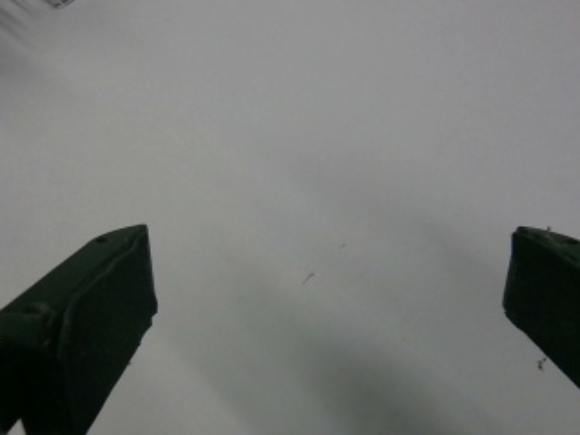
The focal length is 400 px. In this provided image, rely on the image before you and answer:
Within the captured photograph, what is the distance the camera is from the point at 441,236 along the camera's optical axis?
155 mm

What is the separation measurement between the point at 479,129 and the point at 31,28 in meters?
0.306

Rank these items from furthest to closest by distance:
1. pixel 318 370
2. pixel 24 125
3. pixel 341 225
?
pixel 24 125 → pixel 341 225 → pixel 318 370

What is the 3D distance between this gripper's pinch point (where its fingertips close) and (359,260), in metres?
0.049

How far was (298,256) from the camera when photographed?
16.2cm

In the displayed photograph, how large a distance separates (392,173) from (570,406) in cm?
10.3

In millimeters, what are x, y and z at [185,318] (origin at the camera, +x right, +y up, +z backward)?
(-42, -40, -158)

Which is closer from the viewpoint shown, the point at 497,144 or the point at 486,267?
the point at 486,267

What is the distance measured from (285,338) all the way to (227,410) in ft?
0.105

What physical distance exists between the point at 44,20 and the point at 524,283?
34.0 centimetres

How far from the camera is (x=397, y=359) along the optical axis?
0.450 feet

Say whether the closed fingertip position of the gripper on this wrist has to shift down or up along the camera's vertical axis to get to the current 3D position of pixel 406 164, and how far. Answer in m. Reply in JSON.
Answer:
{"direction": "up", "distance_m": 0.030}

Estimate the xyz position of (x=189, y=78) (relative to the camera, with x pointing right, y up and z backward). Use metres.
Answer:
(-0.058, 0.080, -0.226)

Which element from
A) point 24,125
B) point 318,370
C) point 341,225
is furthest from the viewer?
point 24,125

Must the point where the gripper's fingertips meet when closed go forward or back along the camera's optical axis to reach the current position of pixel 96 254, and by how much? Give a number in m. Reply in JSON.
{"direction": "back", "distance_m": 0.036}

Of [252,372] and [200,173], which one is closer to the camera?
[252,372]

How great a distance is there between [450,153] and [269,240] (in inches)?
3.48

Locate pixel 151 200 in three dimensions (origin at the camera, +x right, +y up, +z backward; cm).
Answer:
(-6.6, 0.8, -18.9)

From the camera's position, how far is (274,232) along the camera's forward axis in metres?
0.169

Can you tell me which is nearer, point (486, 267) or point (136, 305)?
point (136, 305)

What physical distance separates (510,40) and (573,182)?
0.087m

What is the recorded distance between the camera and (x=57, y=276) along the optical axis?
70 millimetres

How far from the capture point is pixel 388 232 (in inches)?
6.30

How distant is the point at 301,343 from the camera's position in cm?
14.6

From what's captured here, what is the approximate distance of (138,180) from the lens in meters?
0.196

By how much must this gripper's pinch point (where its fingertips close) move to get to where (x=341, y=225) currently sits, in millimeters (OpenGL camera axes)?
(12, 3, -53)

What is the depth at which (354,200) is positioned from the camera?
6.69 inches
